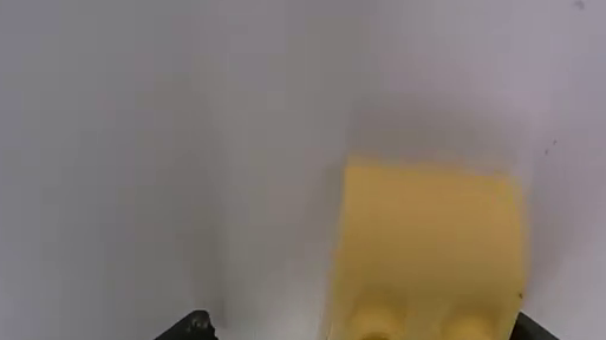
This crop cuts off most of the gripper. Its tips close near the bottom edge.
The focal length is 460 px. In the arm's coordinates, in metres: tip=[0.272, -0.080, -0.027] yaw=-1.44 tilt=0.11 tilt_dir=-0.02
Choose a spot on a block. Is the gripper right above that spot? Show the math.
Block: at (428, 279)
Spot straight below the gripper: (354, 337)
Gap right in the image ≈ 0.010 m
Gap up in the image ≈ 0.026 m
Image right, in the arm's axes = (cos(yaw), sin(yaw)) = (cos(-1.44), sin(-1.44)) = (0.130, -0.991)
Image up, in the arm's axes = (-sin(yaw), cos(yaw)) = (0.991, 0.130)
Move = gap right × image right + gap up × image up = 0.010 × (0.130, -0.991) + 0.026 × (0.991, 0.130) = (0.027, -0.007) m
Goal = tip + move = (0.272, -0.080) + (0.027, -0.007) = (0.299, -0.087) m
Distance to move = √(0.027² + (-0.007)²) = 0.028 m
Lined up (within 0.02 m)? 0.028 ≥ 0.02, so no
